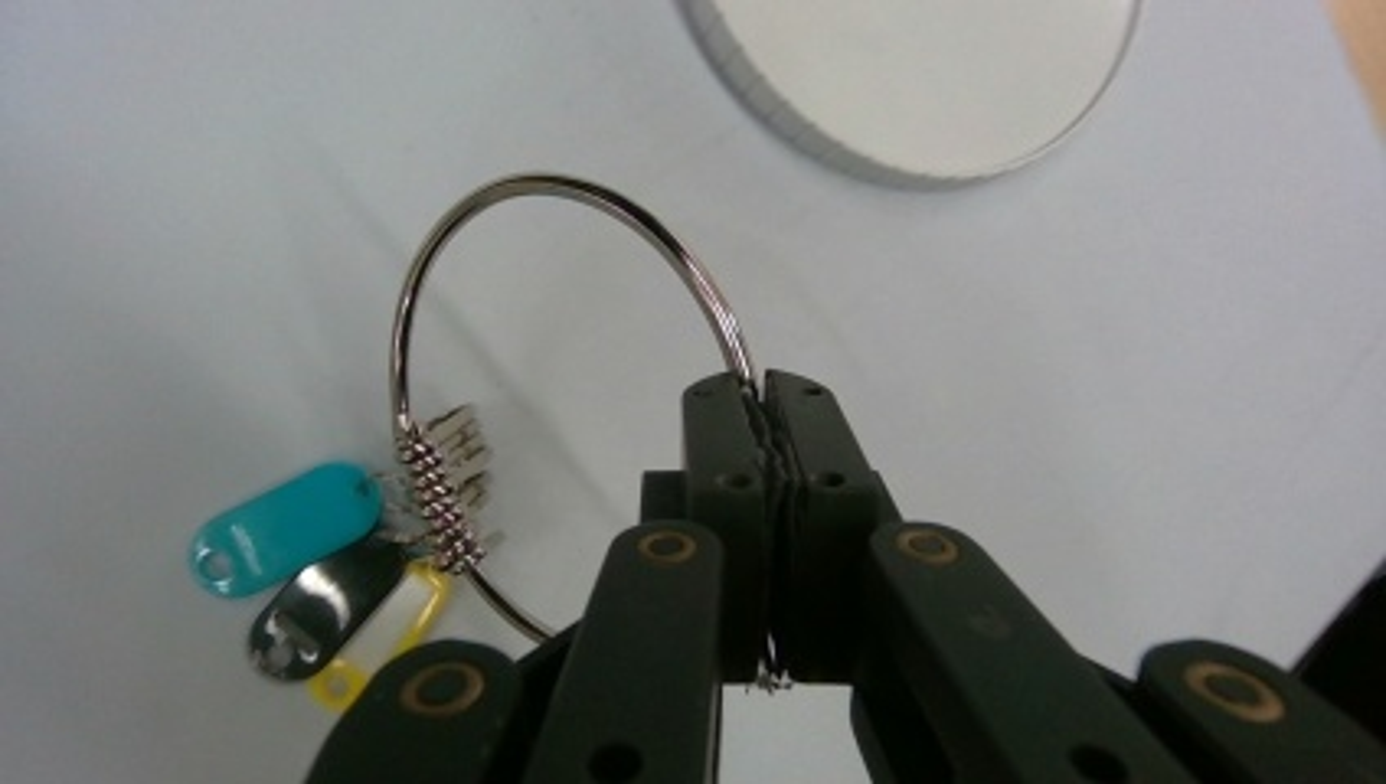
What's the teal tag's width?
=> About 0.020m across.
